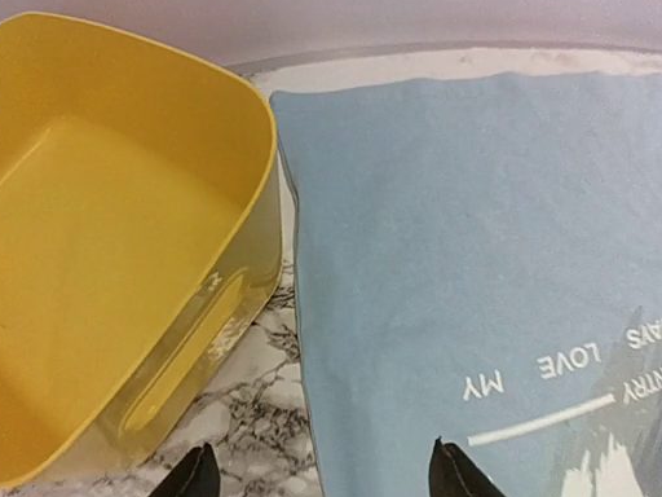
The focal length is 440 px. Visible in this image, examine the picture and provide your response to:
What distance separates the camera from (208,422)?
0.22 meters

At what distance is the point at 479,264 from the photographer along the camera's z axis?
0.852 feet

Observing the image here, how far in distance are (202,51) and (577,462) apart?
42.9cm

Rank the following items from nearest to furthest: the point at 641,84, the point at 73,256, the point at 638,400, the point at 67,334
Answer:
1. the point at 638,400
2. the point at 67,334
3. the point at 73,256
4. the point at 641,84

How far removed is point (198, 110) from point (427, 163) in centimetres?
16.0

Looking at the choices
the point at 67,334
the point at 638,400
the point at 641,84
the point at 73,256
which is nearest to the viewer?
the point at 638,400

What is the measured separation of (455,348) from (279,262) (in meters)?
0.11

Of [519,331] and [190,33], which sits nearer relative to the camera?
[519,331]

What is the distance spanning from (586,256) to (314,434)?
0.20m

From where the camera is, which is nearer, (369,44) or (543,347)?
(543,347)

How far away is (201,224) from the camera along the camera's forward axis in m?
0.28

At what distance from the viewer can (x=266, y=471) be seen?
0.21 meters

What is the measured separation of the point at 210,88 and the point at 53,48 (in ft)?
0.58

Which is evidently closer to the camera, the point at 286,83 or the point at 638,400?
the point at 638,400

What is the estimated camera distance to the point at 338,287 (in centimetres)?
25.6

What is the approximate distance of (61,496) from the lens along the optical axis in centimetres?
20.0

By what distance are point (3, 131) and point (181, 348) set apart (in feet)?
0.98

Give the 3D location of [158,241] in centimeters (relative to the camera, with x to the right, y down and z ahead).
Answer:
(-11.4, -0.4, 27.3)

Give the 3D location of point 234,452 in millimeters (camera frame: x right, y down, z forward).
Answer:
(-52, 111, 216)

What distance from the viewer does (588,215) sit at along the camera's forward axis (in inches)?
10.76

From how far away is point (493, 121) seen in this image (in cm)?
31.6

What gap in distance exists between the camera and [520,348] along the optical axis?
0.23 metres

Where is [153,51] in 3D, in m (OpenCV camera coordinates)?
(-0.093, -0.103, 0.200)
